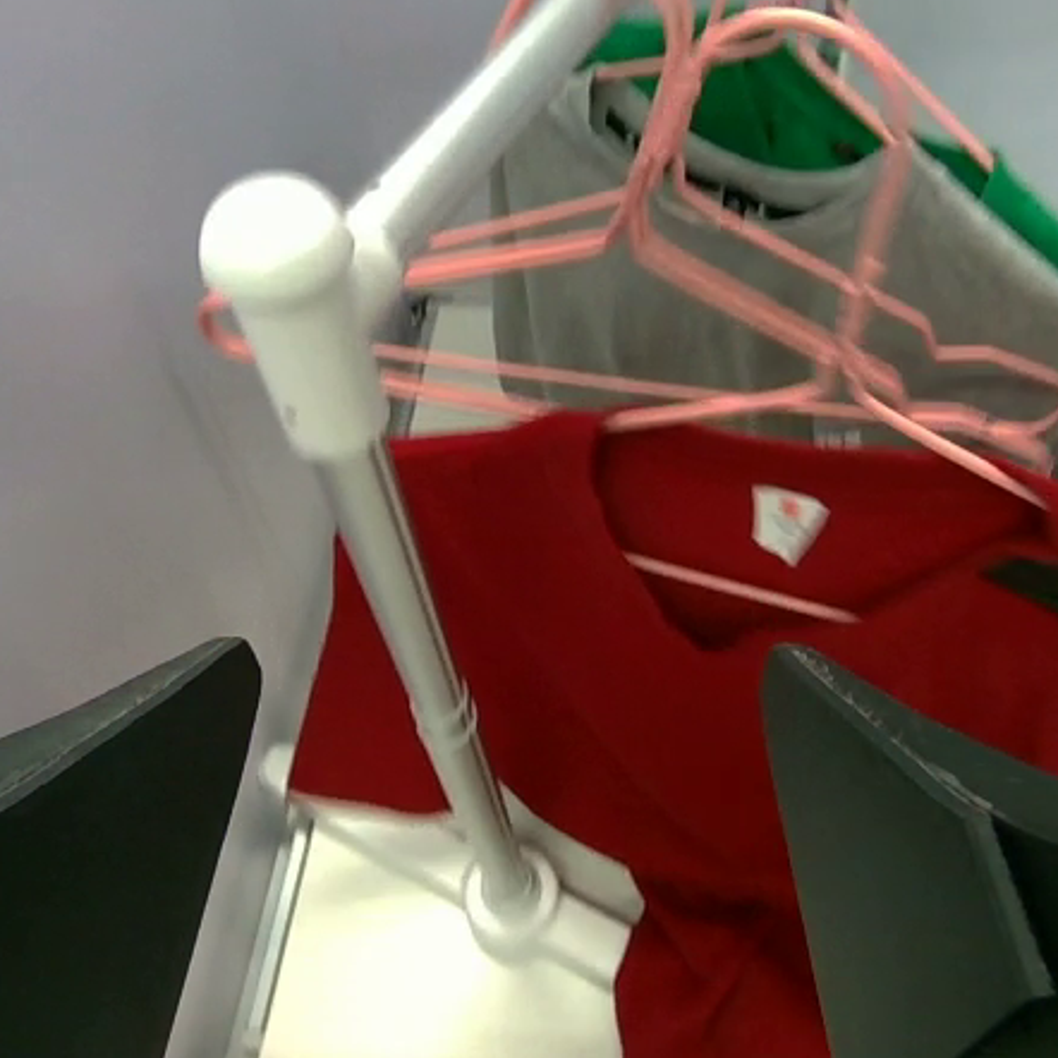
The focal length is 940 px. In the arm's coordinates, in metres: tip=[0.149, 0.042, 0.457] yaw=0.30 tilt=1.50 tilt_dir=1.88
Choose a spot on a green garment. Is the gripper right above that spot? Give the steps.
Green garment: at (764, 106)
Going straight down, the gripper lands at: (609, 1048)
Gap right in the picture: about 0.108 m
Gap up in the picture: about 0.409 m
Picture right, in the arm's axes = (cos(yaw), sin(yaw)) = (cos(0.30), sin(0.30)) = (0.955, 0.296)
Picture up, in the arm's axes = (-sin(yaw), cos(yaw)) = (-0.296, 0.955)
Move = gap right * picture right + gap up * picture up = 0.108 * (0.955, 0.296) + 0.409 * (-0.296, 0.955) = (-0.018, 0.423) m
Target = tip + move = (0.149, 0.042) + (-0.018, 0.423) = (0.131, 0.465) m
Length of the move = sqrt((-0.018)^2 + 0.423^2) = 0.423 m
Lined up (within 0.02 m)? 0.423 >= 0.02, so no
